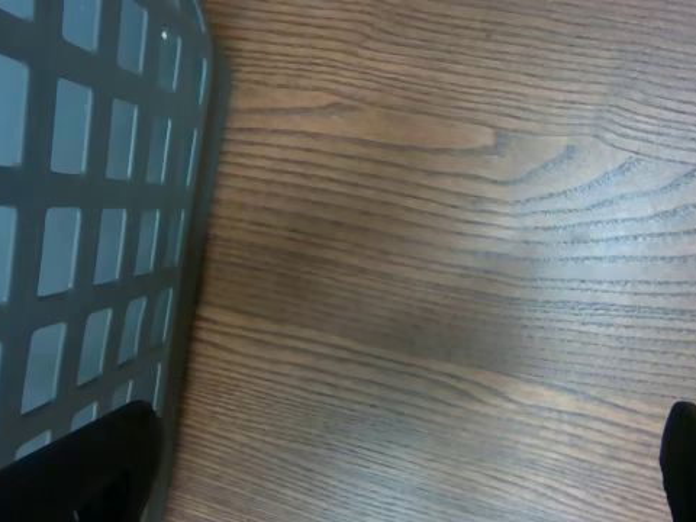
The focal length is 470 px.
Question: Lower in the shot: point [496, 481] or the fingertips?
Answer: Point [496, 481]

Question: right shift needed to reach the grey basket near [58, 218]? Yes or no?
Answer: No

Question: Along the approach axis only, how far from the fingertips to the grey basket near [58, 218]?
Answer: Roughly 60 mm

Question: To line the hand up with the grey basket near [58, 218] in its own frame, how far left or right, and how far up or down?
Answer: Left: 103 mm / up: 23 mm

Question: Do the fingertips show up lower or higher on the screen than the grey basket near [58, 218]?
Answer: Lower

